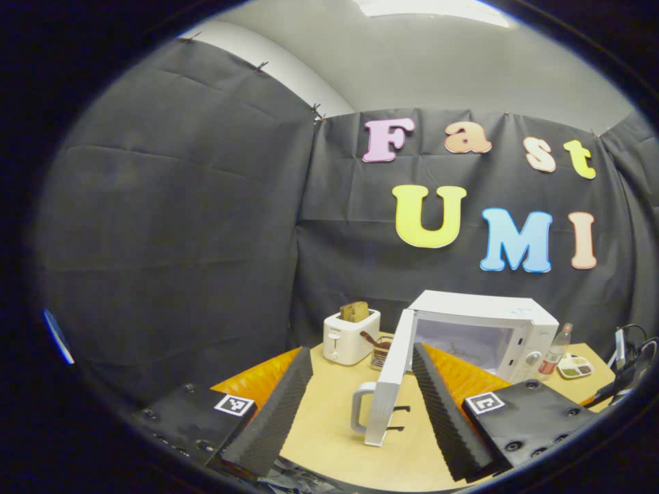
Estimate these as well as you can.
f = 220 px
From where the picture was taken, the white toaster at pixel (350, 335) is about sixty-three centimetres away.
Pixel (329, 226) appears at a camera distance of one hundred sixteen centimetres.
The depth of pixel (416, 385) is fifty centimetres.
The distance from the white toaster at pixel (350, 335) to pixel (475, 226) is seventy-six centimetres.
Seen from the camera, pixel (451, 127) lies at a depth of ninety-two centimetres.
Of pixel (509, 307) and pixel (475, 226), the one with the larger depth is pixel (475, 226).
